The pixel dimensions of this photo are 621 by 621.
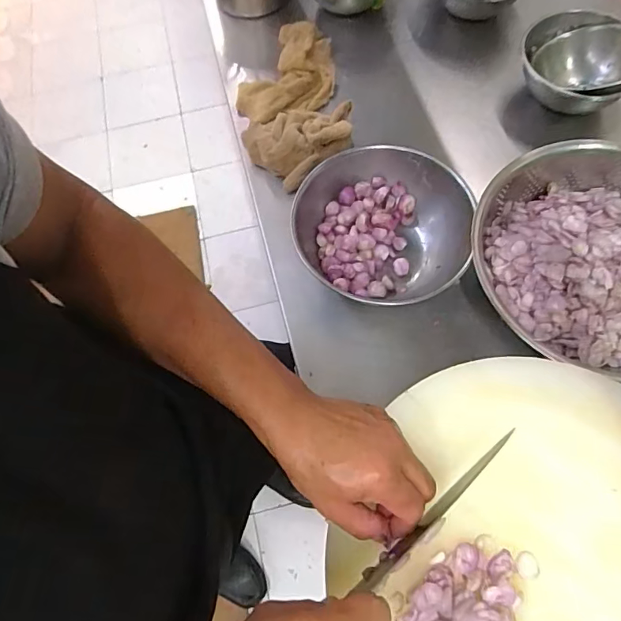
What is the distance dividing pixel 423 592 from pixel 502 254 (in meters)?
0.366

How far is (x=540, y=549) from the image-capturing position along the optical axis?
408 millimetres

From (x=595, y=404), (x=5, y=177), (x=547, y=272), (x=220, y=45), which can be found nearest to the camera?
(x=5, y=177)

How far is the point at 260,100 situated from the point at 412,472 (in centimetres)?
63.8

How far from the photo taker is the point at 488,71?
2.533 ft

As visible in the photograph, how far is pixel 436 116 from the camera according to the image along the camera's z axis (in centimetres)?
81.9

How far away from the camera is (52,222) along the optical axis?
36.4cm

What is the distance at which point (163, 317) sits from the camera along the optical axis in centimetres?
38.7

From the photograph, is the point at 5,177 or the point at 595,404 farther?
the point at 595,404

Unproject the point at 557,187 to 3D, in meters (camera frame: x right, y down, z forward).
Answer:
(0.322, -0.160, 0.613)

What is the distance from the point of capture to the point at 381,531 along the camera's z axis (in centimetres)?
39.0

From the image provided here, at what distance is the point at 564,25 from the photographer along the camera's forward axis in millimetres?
704

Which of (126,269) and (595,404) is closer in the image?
(126,269)

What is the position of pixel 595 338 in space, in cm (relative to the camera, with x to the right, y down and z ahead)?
(32.2, 3.1, 53.6)

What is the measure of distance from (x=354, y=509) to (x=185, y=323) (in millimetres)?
199

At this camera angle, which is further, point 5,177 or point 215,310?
point 215,310

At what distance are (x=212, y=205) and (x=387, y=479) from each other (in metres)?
1.656

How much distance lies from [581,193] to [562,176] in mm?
42

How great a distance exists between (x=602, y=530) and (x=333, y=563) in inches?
9.15

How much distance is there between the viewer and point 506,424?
447mm

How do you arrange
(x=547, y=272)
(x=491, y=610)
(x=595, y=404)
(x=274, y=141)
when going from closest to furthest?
(x=491, y=610), (x=595, y=404), (x=547, y=272), (x=274, y=141)

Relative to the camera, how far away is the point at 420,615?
38.7cm

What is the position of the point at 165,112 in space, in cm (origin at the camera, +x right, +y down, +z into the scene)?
(-64.0, -87.5, 209.0)
